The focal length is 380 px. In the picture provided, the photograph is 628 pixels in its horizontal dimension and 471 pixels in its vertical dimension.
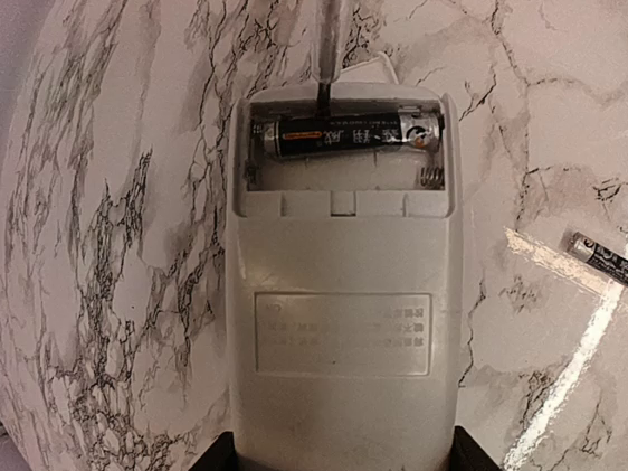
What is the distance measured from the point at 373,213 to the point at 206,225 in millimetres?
155

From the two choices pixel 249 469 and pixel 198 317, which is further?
pixel 198 317

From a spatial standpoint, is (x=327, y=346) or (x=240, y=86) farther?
(x=240, y=86)

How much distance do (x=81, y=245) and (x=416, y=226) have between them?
0.30 metres

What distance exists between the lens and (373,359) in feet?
0.25

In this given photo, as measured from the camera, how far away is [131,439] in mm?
262

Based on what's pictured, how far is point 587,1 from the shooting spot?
0.407 feet

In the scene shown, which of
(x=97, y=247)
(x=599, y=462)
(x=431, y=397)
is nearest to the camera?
(x=431, y=397)

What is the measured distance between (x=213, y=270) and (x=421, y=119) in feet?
0.53

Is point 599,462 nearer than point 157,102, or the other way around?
point 599,462

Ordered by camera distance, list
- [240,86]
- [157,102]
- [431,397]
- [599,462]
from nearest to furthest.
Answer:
[431,397]
[599,462]
[240,86]
[157,102]

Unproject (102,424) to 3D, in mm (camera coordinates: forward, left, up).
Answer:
(282, 199, -170)

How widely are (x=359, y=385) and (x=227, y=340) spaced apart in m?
0.03

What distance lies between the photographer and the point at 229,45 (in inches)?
8.25

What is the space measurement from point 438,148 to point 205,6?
0.22 metres

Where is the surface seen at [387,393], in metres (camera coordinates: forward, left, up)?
(0.075, -0.015, -0.034)

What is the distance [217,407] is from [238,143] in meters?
0.19

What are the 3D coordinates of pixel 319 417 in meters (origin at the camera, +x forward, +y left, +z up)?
(0.076, -0.001, -0.040)

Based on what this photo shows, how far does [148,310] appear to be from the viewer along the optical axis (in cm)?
24.0

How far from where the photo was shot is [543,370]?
0.14 meters

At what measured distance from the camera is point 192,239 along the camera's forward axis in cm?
22.0

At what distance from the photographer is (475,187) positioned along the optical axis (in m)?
0.15

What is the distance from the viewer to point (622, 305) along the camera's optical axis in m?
0.12
